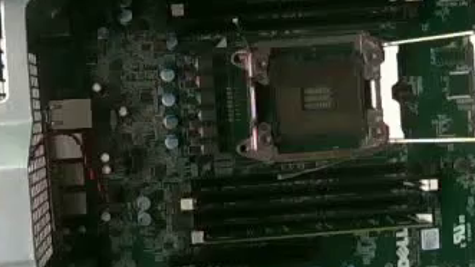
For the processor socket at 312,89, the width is 8.2 centimetres.
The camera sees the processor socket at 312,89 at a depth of 35.0 centimetres.
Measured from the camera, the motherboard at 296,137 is 35.1 centimetres away.
